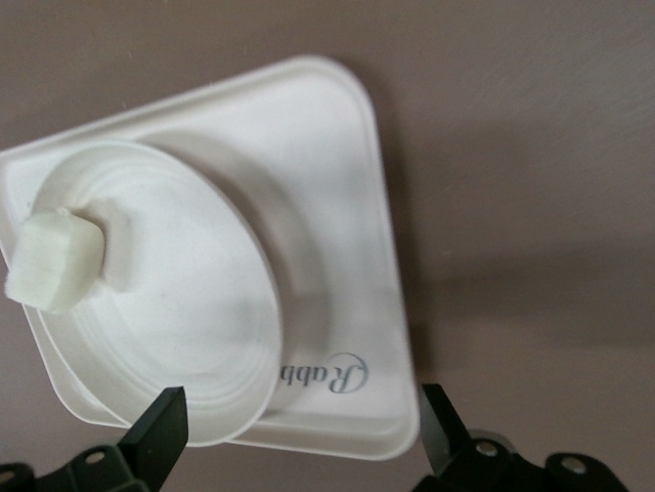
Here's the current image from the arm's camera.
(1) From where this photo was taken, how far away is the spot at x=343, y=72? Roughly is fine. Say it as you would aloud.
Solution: eighteen centimetres
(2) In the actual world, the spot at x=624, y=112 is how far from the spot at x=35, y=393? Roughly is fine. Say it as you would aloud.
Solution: forty-nine centimetres
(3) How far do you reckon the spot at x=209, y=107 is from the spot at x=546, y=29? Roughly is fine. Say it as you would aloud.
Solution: sixteen centimetres
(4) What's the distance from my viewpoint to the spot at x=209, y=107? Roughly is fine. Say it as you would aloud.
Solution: twenty-two centimetres
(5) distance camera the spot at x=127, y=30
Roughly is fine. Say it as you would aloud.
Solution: twenty-three centimetres
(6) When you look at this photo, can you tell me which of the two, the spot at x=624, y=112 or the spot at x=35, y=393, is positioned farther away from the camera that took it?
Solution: the spot at x=35, y=393
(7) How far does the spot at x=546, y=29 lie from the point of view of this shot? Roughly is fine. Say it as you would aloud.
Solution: sixteen centimetres
